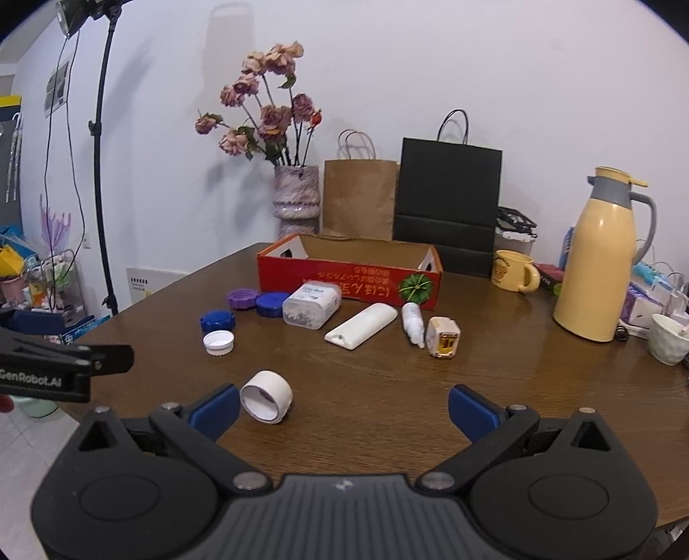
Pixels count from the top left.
Input: Determine the additional camera distance of the surface at <385, 258> over the surface at <262, 448>. I need it in inches. No need to be exact. Leave out the unit.
Output: 20
Input: Determine the additional camera distance of the surface at <200, 138> over the surface at <434, 158>. I need it in inches. No need to be exact. Leave out the unit.
Output: 9
Input: Determine the additional camera distance of the surface at <416, 176> over the surface at <519, 443>. I need it in inches. No need to be exact. Leave out the unit.
Output: 26
